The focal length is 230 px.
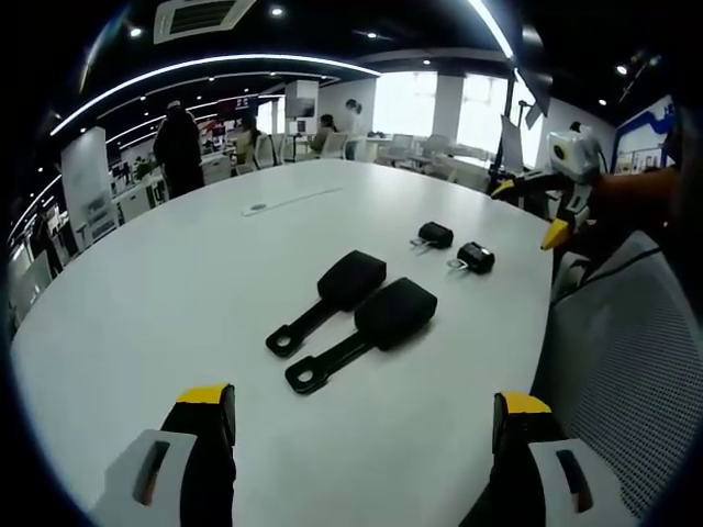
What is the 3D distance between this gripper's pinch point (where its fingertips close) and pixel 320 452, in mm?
75

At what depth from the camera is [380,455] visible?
133 mm

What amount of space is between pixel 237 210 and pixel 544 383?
0.630 metres

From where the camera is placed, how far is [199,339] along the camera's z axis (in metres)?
0.197

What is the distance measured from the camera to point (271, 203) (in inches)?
19.56

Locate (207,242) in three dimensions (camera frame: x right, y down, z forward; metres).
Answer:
(-0.284, -0.071, 0.354)

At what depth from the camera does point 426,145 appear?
310.5 cm

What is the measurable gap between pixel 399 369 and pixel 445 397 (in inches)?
1.92

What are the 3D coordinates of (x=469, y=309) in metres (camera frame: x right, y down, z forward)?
(0.127, 0.033, 0.256)

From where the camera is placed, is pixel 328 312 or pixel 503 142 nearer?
pixel 328 312

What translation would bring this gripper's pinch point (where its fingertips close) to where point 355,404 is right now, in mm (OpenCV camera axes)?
(-9, 39, 50)

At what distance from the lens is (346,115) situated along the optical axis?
4138 millimetres

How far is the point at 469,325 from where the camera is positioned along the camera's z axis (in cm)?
23.5

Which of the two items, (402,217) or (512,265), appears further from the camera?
(402,217)

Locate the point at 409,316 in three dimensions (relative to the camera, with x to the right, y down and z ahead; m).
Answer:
(0.042, 0.033, 0.208)

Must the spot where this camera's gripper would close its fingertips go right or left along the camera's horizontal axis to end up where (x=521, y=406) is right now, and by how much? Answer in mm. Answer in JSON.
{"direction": "right", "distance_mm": 64}

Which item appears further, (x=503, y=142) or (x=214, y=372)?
(x=503, y=142)

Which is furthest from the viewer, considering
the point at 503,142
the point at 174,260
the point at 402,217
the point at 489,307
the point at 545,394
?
the point at 503,142

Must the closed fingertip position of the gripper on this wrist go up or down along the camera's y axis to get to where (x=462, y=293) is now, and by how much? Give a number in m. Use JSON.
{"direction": "up", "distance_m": 0.042}

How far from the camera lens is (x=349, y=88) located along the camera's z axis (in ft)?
12.949

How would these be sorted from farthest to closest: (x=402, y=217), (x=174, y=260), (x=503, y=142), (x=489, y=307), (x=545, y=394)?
(x=503, y=142), (x=402, y=217), (x=174, y=260), (x=489, y=307), (x=545, y=394)

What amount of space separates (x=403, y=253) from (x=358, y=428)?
0.840ft

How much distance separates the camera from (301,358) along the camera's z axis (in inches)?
7.72

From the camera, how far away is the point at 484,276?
312mm

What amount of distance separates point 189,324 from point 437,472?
0.925ft

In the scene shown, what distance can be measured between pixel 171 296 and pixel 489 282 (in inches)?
17.56

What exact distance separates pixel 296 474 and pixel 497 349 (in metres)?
0.218
